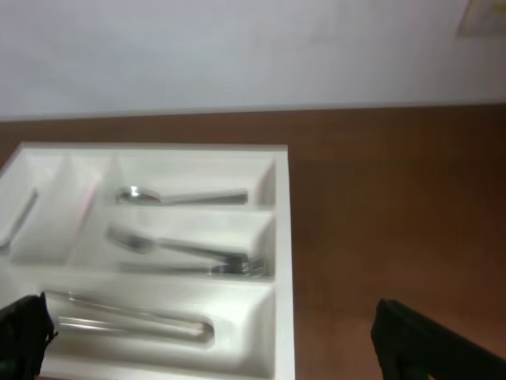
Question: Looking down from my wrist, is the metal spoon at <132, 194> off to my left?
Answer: yes

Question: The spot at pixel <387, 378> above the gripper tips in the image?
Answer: No.

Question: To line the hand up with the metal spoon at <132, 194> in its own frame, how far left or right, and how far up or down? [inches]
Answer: Move 4.5 inches to the left and 5.8 inches down.

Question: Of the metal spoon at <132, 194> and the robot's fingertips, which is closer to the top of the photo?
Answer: The metal spoon at <132, 194> is nearer the top of the photo than the robot's fingertips.

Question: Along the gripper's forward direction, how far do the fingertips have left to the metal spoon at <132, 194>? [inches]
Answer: I'd say 15.1 inches.

